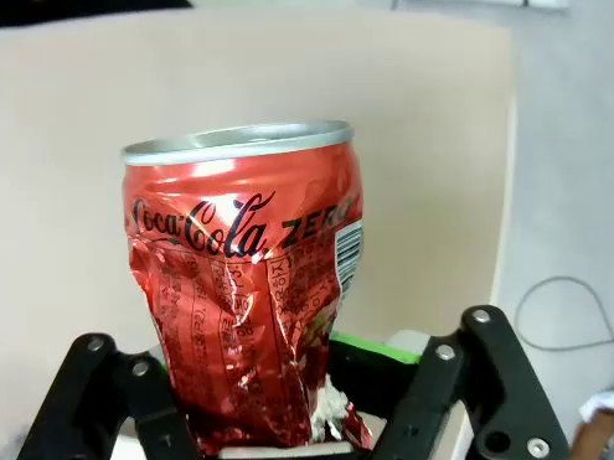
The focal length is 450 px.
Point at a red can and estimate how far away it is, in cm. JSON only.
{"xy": [244, 216], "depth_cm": 9.2}
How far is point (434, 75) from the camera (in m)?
0.245
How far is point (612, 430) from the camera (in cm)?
98.5
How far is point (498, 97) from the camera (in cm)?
24.0
